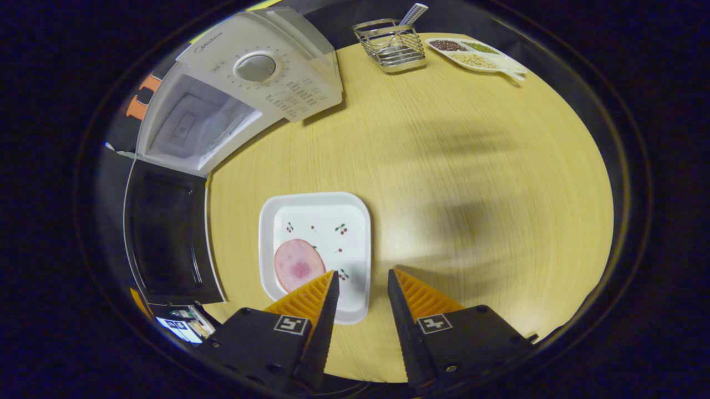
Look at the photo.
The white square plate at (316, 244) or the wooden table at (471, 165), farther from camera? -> The white square plate.
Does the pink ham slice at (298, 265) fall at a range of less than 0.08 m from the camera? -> No.
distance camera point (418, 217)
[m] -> Roughly 0.160 m.
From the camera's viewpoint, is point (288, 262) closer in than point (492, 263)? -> No.
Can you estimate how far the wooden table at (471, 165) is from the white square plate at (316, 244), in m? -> Roughly 0.192 m.
